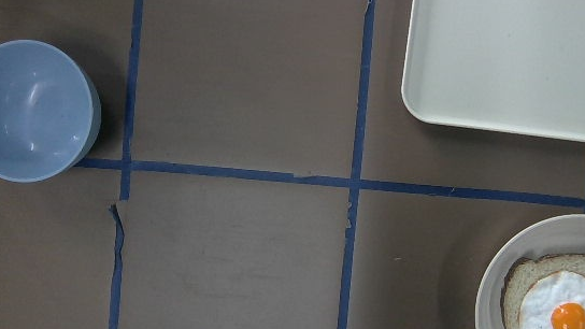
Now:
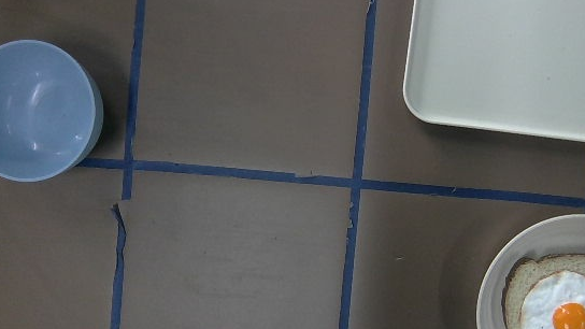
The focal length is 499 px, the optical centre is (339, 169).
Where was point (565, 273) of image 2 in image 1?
[563, 273]
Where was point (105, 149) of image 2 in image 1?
[103, 150]
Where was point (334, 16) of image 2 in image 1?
[333, 16]
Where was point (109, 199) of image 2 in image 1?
[107, 199]
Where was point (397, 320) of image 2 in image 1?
[396, 321]
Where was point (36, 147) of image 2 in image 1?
[33, 148]
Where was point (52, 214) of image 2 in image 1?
[50, 215]
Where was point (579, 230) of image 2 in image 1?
[577, 230]
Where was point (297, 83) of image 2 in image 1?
[295, 83]
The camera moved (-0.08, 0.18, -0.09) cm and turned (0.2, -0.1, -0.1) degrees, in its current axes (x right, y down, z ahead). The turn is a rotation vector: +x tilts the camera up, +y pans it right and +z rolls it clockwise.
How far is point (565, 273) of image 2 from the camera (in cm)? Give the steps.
Match in image 1: (563, 273)
Lens distortion: small
Corrected for the turn = (563, 273) rotated by (-0.2, 0.1, 0.1) degrees = (564, 275)
Parallax in y = 275 − 273 = 2 px, too small to triangulate
Depth by eye ≈ 48.8 cm
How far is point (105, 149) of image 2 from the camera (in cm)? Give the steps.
Match in image 1: (103, 150)
Lens distortion: small
Corrected for the turn = (103, 150) rotated by (-0.2, 0.1, 0.1) degrees = (104, 151)
Parallax in y = 151 − 149 = 2 px, too small to triangulate
Depth by eye ≈ 52.4 cm
